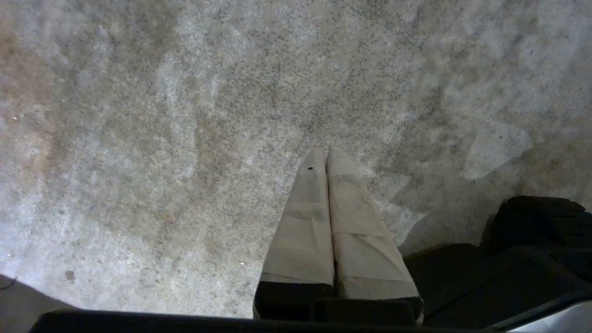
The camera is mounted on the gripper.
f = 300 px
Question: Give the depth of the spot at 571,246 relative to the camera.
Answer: Close to 35.6 centimeters.

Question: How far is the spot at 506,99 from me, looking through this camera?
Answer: Its depth is about 43.0 centimeters.

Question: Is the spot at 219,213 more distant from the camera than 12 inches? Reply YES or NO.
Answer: YES

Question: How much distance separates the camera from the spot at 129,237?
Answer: It's about 53.6 centimeters away.

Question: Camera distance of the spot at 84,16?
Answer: Close to 41.5 centimeters.

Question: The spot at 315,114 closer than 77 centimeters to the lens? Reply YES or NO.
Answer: YES

